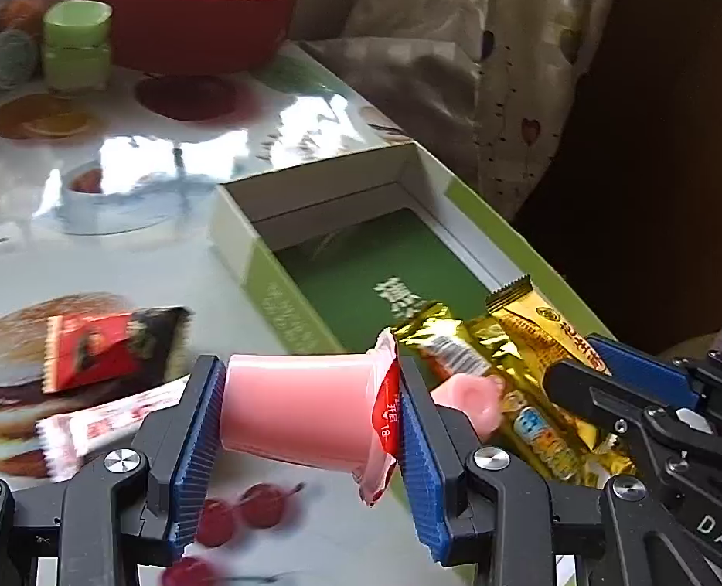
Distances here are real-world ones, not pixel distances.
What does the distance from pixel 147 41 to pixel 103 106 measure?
0.240ft

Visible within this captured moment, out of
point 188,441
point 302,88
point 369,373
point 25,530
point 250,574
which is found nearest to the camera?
point 25,530

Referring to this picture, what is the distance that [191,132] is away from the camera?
0.30 meters

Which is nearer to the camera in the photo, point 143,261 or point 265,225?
point 143,261

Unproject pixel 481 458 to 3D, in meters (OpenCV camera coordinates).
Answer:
(0.023, 0.031, 0.083)

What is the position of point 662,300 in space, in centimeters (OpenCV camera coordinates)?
(63.0, 3.0, 84.3)

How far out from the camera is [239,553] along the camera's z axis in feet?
0.50

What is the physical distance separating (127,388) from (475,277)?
207 mm

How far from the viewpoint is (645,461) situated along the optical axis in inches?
4.82

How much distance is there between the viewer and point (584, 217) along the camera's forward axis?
0.91 m

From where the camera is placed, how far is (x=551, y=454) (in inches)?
7.45

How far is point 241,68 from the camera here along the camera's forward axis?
374 mm

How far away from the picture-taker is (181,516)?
7.2 centimetres

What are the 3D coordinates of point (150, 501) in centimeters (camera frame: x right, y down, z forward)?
(-3.5, 3.7, 7.1)

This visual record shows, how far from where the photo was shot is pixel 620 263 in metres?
0.89

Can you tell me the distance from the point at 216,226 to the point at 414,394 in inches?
6.26

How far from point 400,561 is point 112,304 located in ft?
0.56

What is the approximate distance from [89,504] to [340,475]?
0.444 ft

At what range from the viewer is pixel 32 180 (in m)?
0.22

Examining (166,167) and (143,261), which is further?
(166,167)

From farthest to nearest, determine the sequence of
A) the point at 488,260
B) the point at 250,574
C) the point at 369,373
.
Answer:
1. the point at 488,260
2. the point at 250,574
3. the point at 369,373

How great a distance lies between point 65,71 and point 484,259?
0.32 metres
